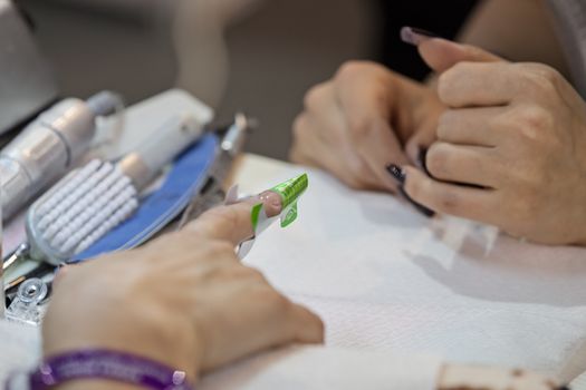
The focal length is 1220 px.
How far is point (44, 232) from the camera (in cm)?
67.1
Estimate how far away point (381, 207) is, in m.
0.751
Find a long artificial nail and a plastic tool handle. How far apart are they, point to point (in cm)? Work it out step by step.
Long artificial nail: at (415, 36), depth ~ 69.9 cm
Plastic tool handle: at (161, 148), depth ~ 76.7 cm
Offset in the image plane ~ 16.5 cm
Depth offset = 76.7 - 69.9 = 6.8 cm
Total distance = sqrt(offset in the image plane**2 + depth offset**2) = sqrt(16.5**2 + 6.8**2) = 17.8 cm
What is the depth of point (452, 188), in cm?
68.6
